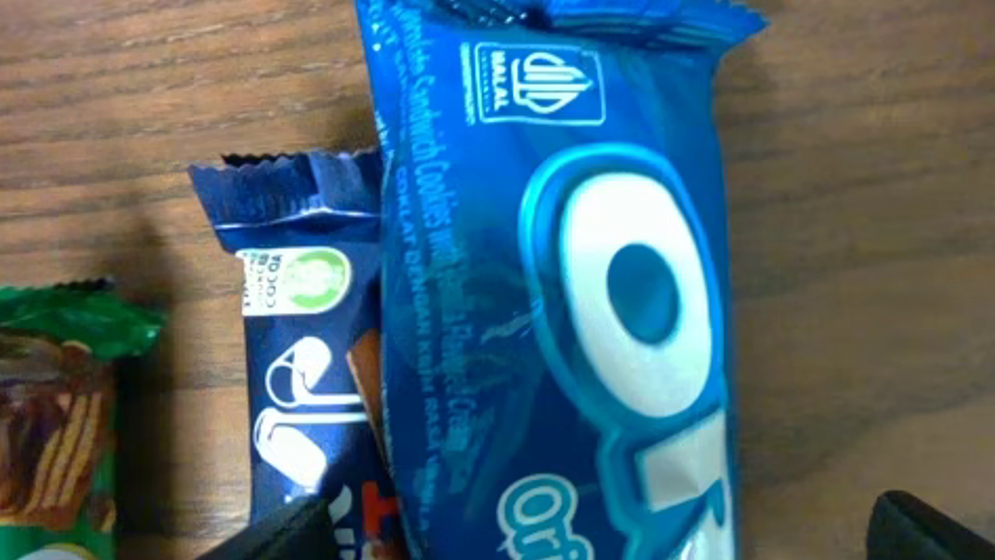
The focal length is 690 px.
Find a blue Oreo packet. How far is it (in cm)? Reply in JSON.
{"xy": [558, 323], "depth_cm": 7.9}
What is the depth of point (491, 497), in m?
0.080
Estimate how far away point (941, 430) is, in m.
0.113
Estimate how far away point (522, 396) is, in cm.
8.0
